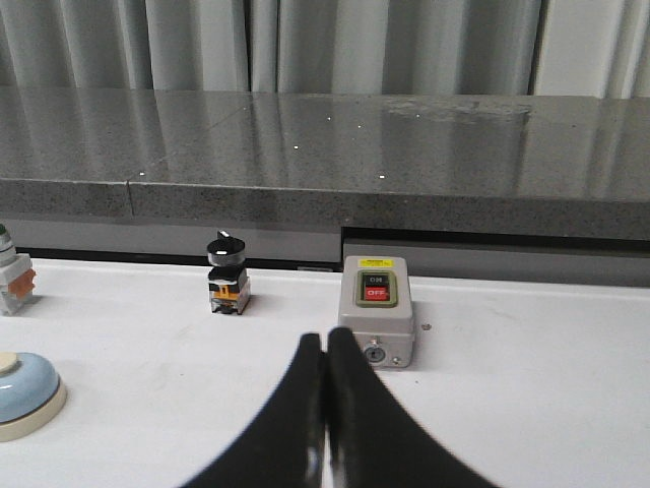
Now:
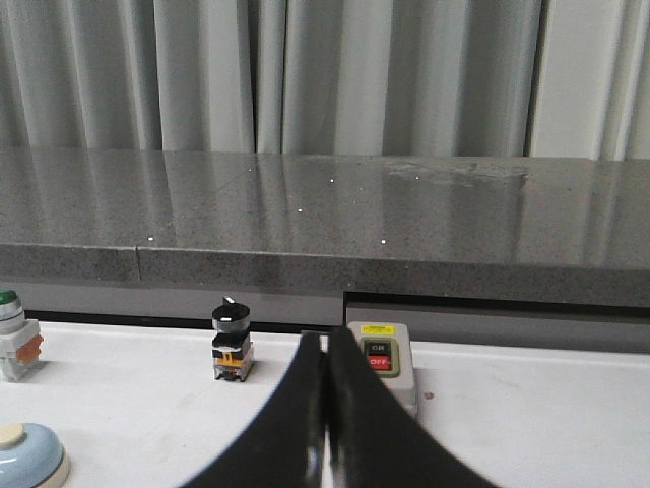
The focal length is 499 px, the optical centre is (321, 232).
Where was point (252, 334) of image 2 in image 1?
[248, 270]
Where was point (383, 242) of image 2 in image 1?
[382, 177]
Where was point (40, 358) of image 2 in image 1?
[33, 292]
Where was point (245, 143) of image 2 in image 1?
[239, 83]
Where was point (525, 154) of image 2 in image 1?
[529, 92]
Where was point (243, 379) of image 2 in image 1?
[240, 312]
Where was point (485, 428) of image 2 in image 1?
[482, 357]
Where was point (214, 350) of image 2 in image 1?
[210, 283]
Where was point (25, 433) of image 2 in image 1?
[20, 362]
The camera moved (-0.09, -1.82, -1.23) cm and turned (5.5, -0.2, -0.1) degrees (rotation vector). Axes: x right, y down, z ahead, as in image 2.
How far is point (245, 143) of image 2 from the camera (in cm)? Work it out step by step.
Same point in image 1: (239, 83)
Lens distortion: small
Corrected for the turn = (239, 83) rotated by (-5.5, 0.2, 0.1) degrees = (243, 134)
Shift in y = 134 - 143 = -9 px, too small to triangulate
Depth: about 111.6 cm
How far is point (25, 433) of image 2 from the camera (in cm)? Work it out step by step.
Same point in image 1: (20, 362)
Lens distortion: small
Corrected for the turn = (20, 362) rotated by (-5.5, 0.2, 0.1) degrees = (13, 414)
Shift in y = 414 - 433 = -19 px
Pixels from centre = 414 - 232 = 182 px
Depth = (focal length * move down - pixels from centre * move ahead) / shift = (499 * (-1.82) - 182 * (-1.23)) / (-19) = (-908.18 - (-223.86)) / (-19) = -684.32 / (-19) = 36.0 cm
